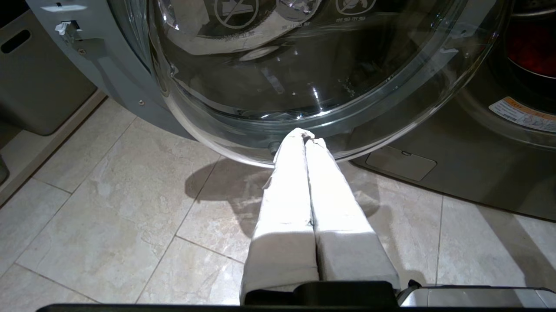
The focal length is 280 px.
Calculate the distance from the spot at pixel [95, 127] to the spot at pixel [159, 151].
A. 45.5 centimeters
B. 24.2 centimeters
B.
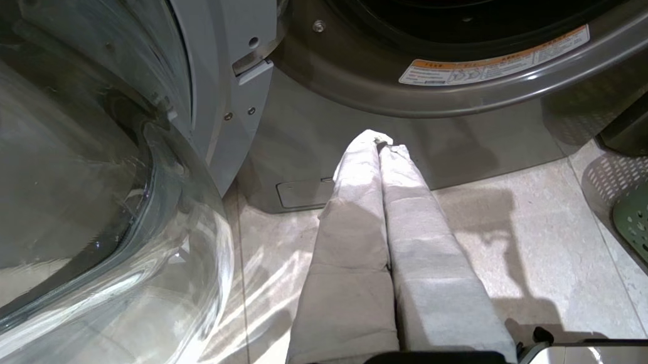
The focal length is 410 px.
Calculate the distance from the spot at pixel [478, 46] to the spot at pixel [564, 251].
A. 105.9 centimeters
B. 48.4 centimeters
B.
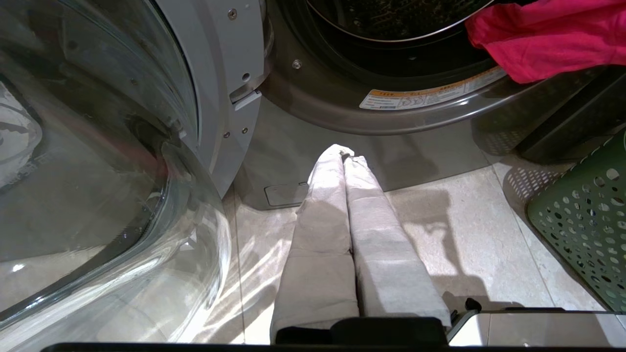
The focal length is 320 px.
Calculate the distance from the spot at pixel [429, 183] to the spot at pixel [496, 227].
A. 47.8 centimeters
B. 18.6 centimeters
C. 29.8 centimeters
B.
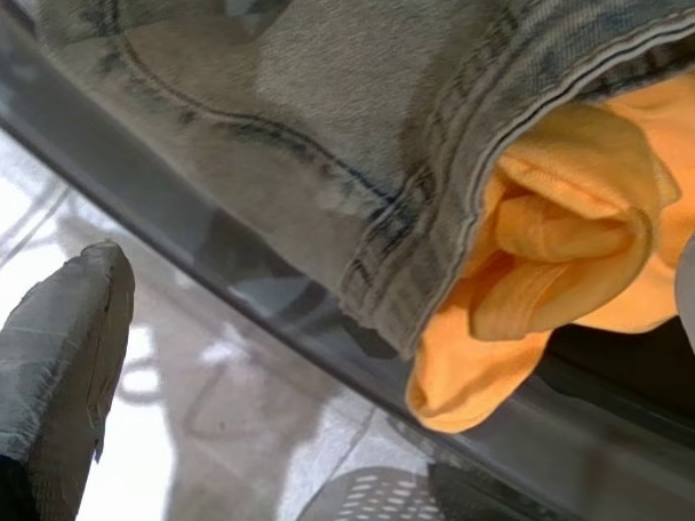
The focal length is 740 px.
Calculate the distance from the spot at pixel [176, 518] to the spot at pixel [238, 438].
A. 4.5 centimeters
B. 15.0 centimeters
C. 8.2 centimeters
C.
